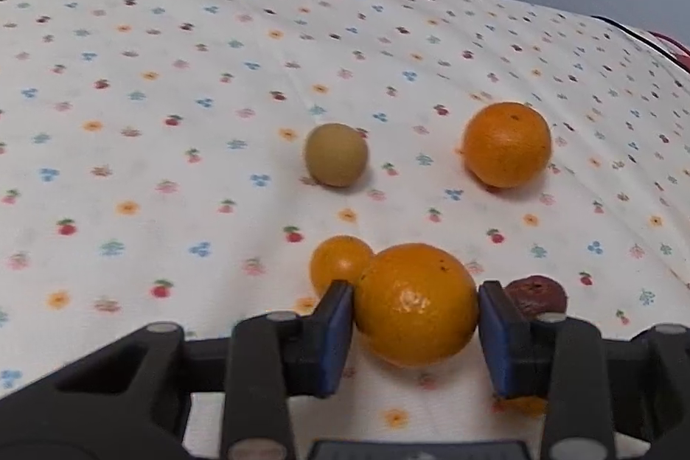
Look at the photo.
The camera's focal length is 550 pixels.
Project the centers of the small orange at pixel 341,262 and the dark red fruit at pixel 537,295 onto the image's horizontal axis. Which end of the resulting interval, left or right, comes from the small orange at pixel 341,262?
left
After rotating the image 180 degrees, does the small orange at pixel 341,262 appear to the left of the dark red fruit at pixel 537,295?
no
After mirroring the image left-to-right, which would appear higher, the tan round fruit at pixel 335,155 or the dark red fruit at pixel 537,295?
the tan round fruit
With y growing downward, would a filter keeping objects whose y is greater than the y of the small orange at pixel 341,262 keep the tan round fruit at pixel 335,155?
no
